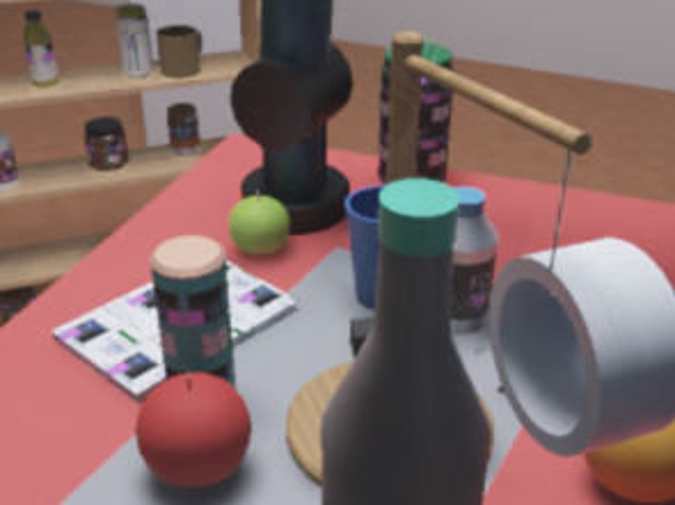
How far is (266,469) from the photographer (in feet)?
2.045

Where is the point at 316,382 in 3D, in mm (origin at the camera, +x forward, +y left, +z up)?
(684, 16, -102)

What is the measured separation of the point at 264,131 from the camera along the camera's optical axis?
863 millimetres

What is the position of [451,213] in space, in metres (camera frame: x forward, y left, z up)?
(0.324, -0.042, 0.014)

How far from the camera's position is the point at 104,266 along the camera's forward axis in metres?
0.855

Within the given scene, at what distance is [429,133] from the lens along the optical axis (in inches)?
37.24

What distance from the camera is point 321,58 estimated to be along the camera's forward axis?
84.3cm

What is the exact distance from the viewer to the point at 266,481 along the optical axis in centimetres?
61.4

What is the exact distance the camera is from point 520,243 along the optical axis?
0.895 m

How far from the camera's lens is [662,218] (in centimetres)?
94.1

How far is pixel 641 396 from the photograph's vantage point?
0.382 m
